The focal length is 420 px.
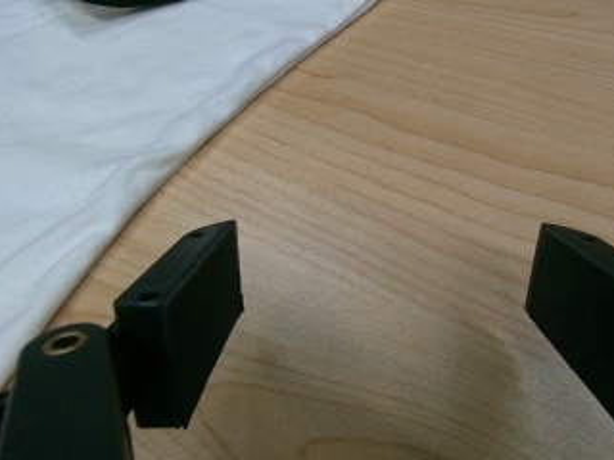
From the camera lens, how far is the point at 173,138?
0.156 meters

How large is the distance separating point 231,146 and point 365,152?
0.050 meters

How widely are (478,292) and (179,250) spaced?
8.1cm

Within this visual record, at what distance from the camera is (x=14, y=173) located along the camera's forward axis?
0.509ft

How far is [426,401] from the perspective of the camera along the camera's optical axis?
100 millimetres

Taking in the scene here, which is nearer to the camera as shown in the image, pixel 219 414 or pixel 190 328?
pixel 190 328

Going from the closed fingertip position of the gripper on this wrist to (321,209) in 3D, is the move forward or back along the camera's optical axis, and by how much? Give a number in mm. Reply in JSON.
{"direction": "forward", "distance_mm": 26}

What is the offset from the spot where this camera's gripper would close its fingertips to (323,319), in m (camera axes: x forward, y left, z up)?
(0.004, 0.014, -0.018)

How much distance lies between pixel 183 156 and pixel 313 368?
0.090 m

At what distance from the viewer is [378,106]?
16.4cm

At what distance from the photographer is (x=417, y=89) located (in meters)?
0.168

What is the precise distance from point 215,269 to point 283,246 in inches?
1.86

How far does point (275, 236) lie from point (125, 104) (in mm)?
91

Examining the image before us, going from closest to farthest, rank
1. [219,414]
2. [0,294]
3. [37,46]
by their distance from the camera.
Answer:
[219,414]
[0,294]
[37,46]

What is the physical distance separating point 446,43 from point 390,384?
155 millimetres

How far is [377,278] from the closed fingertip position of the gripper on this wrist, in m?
0.013

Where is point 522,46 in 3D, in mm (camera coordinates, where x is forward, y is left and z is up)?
(180, -98, 83)

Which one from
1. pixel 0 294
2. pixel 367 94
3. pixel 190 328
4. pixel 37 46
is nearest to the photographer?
pixel 190 328

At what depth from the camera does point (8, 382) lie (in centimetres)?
11.4

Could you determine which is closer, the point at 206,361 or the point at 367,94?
the point at 206,361

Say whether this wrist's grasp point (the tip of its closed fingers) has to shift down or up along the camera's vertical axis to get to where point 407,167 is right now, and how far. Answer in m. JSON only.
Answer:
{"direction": "up", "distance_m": 0.028}

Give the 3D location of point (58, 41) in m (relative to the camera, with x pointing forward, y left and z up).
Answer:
(0.205, 0.116, 0.089)

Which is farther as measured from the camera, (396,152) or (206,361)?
(396,152)

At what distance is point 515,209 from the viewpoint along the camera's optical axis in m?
0.130

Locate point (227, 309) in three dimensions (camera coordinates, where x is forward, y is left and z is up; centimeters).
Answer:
(9.0, 1.7, -1.7)

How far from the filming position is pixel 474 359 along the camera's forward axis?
0.105 meters

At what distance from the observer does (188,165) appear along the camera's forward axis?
15.4 cm
